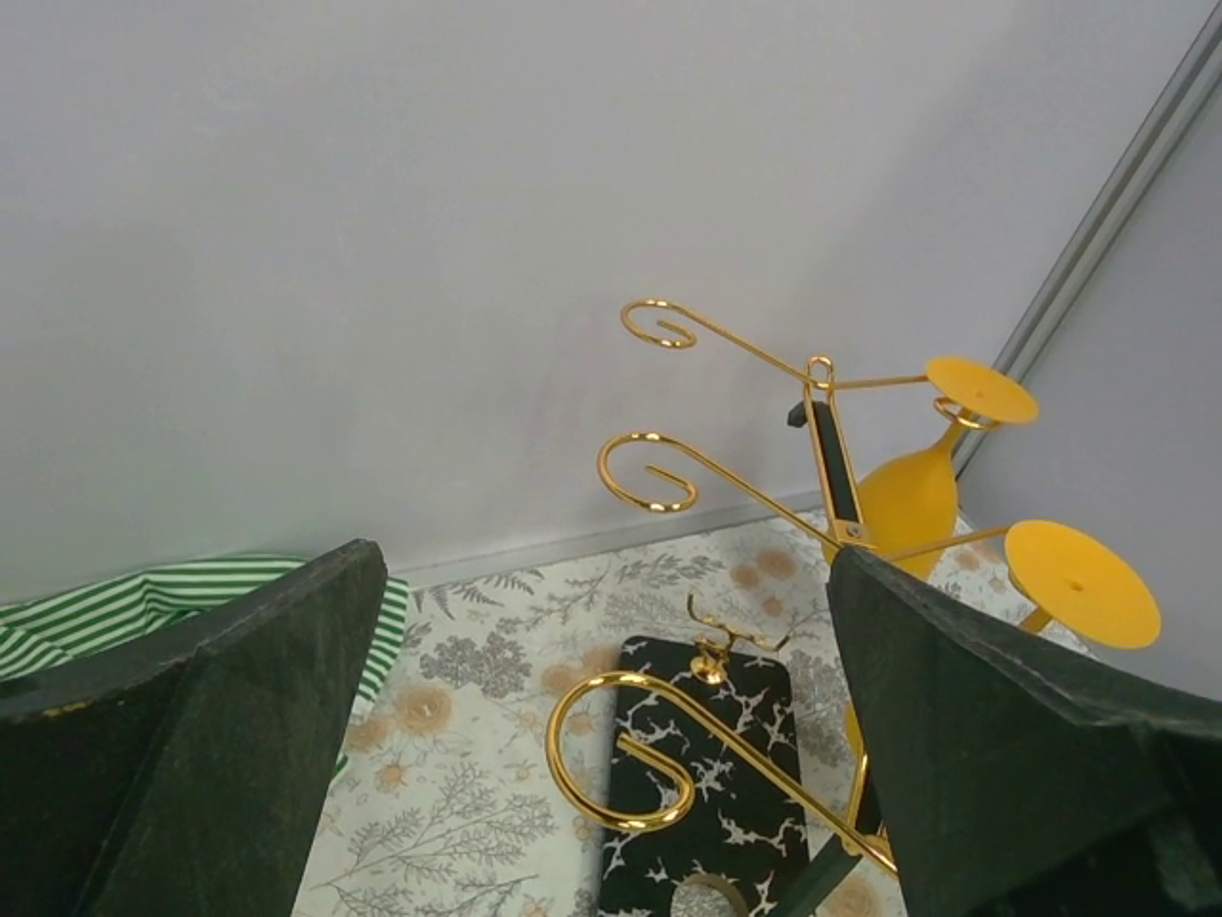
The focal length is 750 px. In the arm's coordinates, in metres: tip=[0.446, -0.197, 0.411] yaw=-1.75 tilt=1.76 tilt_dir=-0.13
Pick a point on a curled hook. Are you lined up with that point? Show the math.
Curled hook: pixel (638, 820)
Spot straight below the gripper: below the picture
Error right in the picture ~ 0.095 m
Error up in the picture ~ 0.125 m
Picture right, in the arm's axes = (cos(yaw), sin(yaw)) = (cos(-1.75), sin(-1.75)) = (-0.178, -0.984)
Picture up, in the arm's axes = (-sin(yaw), cos(yaw)) = (0.984, -0.178)
Move = error right * picture right + error up * picture up = 0.095 * (-0.178, -0.984) + 0.125 * (0.984, -0.178) = (0.106, -0.116) m
Target = tip + move = (0.446, -0.197) + (0.106, -0.116) = (0.552, -0.313) m
Length of the move = sqrt(0.106**2 + (-0.116)**2) = 0.157 m
Lined up (within 0.02 m)? 0.157 >= 0.02, so no
